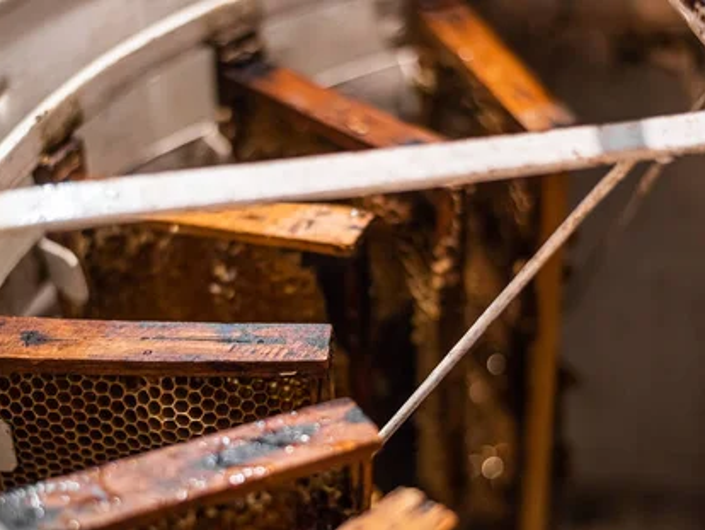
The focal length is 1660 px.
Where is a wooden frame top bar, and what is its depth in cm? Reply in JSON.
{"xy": [189, 474], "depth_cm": 73.2}
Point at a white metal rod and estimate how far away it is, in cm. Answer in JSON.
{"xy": [334, 179], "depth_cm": 76.7}
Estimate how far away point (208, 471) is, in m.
0.735
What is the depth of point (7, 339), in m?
0.840
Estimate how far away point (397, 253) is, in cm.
106.8
